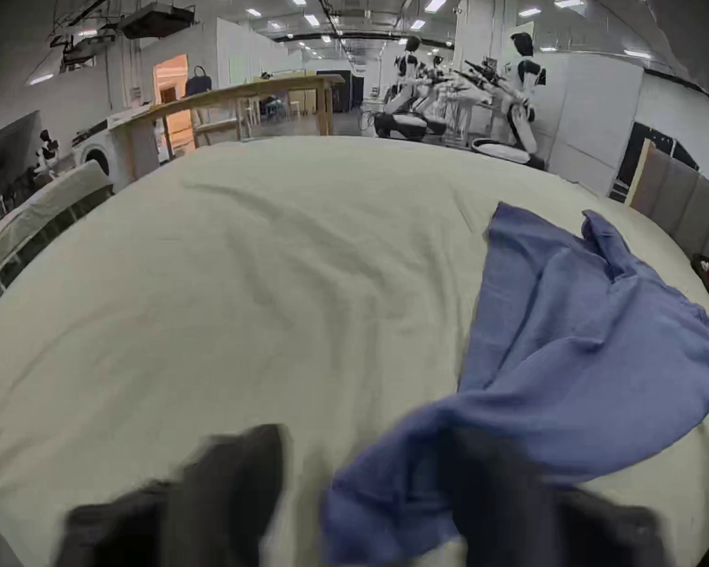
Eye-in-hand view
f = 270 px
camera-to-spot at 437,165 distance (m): 0.57
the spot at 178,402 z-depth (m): 0.13
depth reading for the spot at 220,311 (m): 0.19
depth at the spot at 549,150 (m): 2.41
